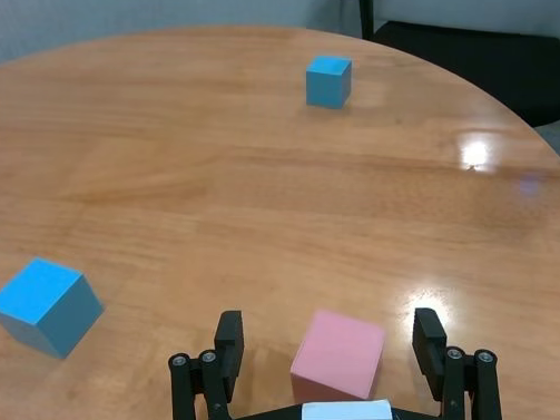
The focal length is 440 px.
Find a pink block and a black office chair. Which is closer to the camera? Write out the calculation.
Pink block: at (336, 353), depth ≈ 16.6 cm
Black office chair: at (487, 60), depth ≈ 112.1 cm
Comparison: 16.6 < 112.1
Answer: pink block
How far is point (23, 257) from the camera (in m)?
0.253
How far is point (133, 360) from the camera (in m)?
0.202
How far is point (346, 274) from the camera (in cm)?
23.3
